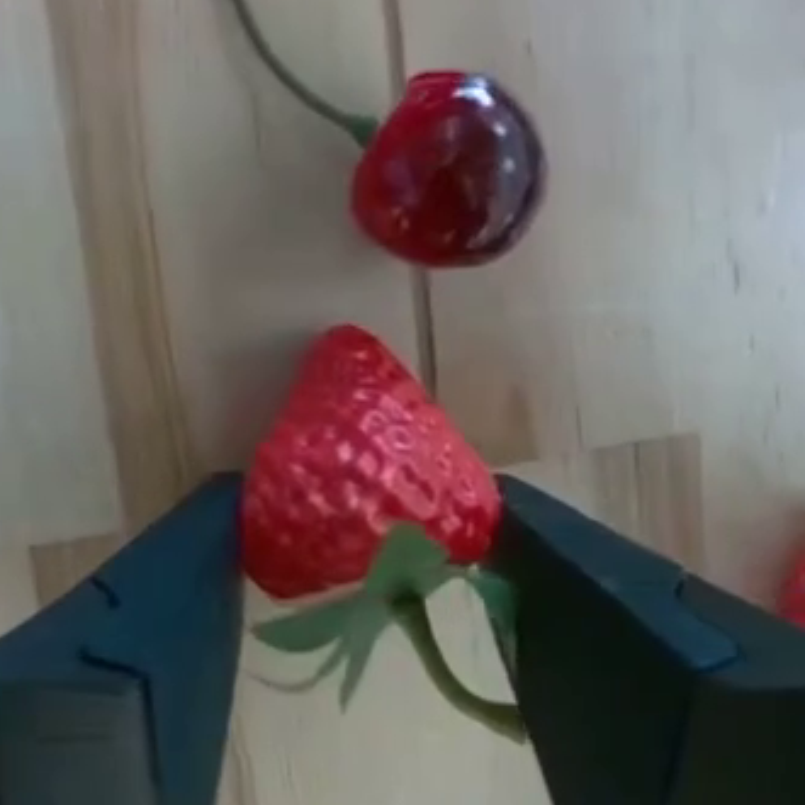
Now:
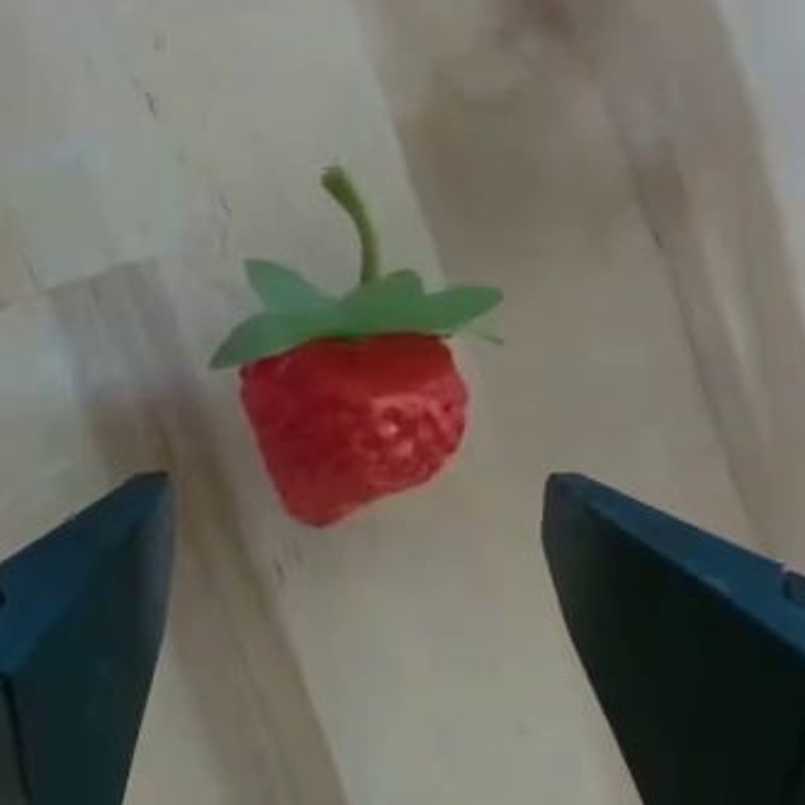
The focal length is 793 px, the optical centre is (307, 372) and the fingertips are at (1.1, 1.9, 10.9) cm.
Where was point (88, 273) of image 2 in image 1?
[632, 439]
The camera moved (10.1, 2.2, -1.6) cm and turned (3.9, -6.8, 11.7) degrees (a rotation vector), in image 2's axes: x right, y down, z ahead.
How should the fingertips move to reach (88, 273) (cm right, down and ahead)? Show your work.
In image 1: (632, 439)
Lens distortion: small
Without the rotation = (632, 439) rotated by (-3.9, 6.8, -11.7) degrees = (763, 417)
Shift in x = 763 - 88 = 675 px
Pixels from centre = 763 - 307 = 456 px
Depth = (focal length * move right - pixels from centre * move ahead) / shift = (793 * 10.1 - 456 * (-1.6)) / 675 = (8009.3 - (-729.6)) / 675 = 8738.9 / 675 = 12.9 cm
Right of the camera = (x - centre x) * depth / focal length = (88 - 307) * 12.9 / 793 = -3.6 cm
Down from the camera = (y - centre y) * depth / focal length = (273 - 372) * 12.9 / 793 = -1.6 cm
From the fingertips = (right, down, depth) - fingertips = (-3.6, -1.6, 12.9) - (1.1, 1.9, 10.9) = (-4.7, -3.5, 2.0) cm
Between the fingers? no
